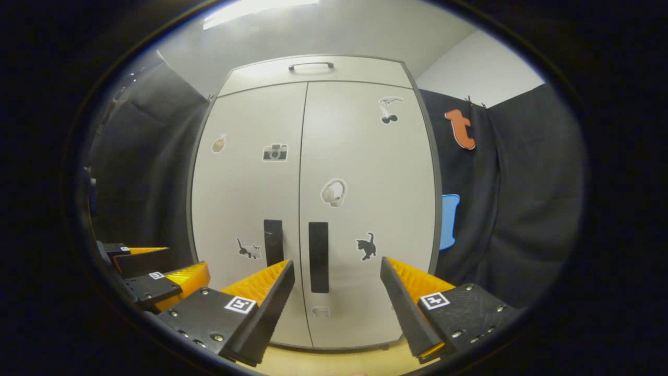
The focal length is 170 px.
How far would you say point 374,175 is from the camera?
29.1 cm

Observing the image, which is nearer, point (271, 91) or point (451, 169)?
point (271, 91)

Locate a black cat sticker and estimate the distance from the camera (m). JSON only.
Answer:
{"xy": [366, 246], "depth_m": 0.277}

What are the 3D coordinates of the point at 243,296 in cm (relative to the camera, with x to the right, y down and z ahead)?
(-5.9, 7.6, 7.6)

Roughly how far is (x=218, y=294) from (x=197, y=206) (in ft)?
1.069

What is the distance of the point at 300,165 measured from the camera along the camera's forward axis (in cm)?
29.3

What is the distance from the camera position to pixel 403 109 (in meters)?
0.310

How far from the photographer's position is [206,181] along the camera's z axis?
29.0 cm

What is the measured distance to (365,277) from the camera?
27.0cm

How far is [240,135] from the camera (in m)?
0.301

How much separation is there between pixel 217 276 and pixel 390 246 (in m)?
0.393

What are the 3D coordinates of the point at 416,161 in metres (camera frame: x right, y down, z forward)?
(0.159, -0.068, 0.295)

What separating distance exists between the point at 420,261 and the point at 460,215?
31.5cm

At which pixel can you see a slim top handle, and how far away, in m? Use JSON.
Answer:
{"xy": [311, 65], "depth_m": 0.328}

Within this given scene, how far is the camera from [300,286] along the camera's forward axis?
268 mm

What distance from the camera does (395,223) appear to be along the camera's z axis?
281mm

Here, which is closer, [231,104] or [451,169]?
[231,104]

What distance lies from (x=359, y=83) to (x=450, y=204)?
0.479m

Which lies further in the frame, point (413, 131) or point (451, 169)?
point (451, 169)
